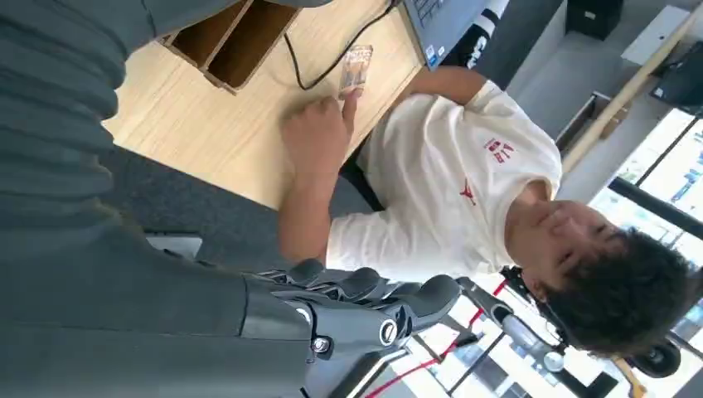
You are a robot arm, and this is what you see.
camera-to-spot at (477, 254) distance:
75.9 centimeters
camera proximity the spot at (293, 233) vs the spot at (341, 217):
the spot at (293, 233)
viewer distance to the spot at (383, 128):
86.5 centimeters
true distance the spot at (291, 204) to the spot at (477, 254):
41.4 centimeters
